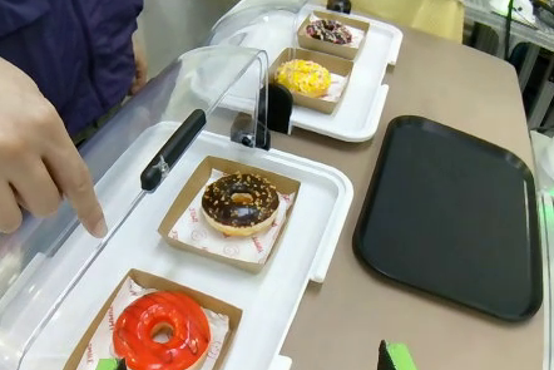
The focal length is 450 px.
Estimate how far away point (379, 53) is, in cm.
85.4
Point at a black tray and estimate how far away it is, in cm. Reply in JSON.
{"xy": [448, 225], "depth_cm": 56.0}
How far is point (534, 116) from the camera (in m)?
1.818
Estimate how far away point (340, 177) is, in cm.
58.2
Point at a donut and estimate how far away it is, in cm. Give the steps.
Location: (238, 202)
Opposite edges: (202, 204), (278, 204)
Size in pixels = 278 - 202 = 76 px
Actual size ≈ 9.1 cm
Distance from the camera = focal length × actual size / size in pixels = 450 × 9.1 / 76 = 53.9 cm
